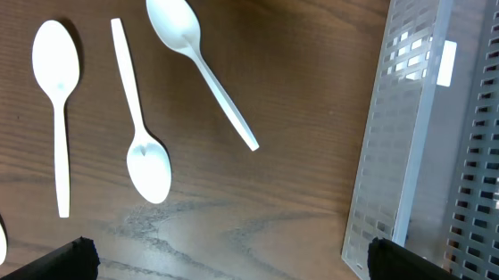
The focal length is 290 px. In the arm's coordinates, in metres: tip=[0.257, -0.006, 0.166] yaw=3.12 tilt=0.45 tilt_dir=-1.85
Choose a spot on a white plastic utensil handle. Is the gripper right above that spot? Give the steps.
White plastic utensil handle: at (62, 154)
Spot straight below the gripper: (206, 184)
Error right in the image ≈ -0.128 m
Error up in the image ≈ 0.027 m
Image right, in the arm's axes = (cos(yaw), sin(yaw)) = (cos(3.12), sin(3.12)) = (-1.000, 0.022)
Image up, in the arm's axes = (-sin(yaw), cos(yaw)) = (-0.022, -1.000)
Move = error right · image right + error up · image up = -0.128 · (-1.000, 0.022) + 0.027 · (-0.022, -1.000) = (0.127, -0.030) m
Goal = tip + move = (0.257, -0.006) + (0.127, -0.030) = (0.384, -0.036) m
Length of the move = √(0.127² + (-0.030)²) = 0.130 m
Lined up (within 0.02 m)? 0.130 ≥ 0.02, so no
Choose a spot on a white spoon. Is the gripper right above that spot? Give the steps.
White spoon: at (170, 13)
Spot straight below the gripper: (206, 184)
Error right in the image ≈ -0.032 m
Error up in the image ≈ 0.152 m
Image right, in the arm's axes = (cos(yaw), sin(yaw)) = (cos(3.12), sin(3.12)) = (-1.000, 0.022)
Image up, in the arm's axes = (-sin(yaw), cos(yaw)) = (-0.022, -1.000)
Move = error right · image right + error up · image up = -0.032 · (-1.000, 0.022) + 0.152 · (-0.022, -1.000) = (0.029, -0.153) m
Goal = tip + move = (0.257, -0.006) + (0.029, -0.153) = (0.286, -0.159) m
Length of the move = √(0.029² + (-0.153)²) = 0.156 m
Lined up (within 0.02 m)? 0.156 ≥ 0.02, so no
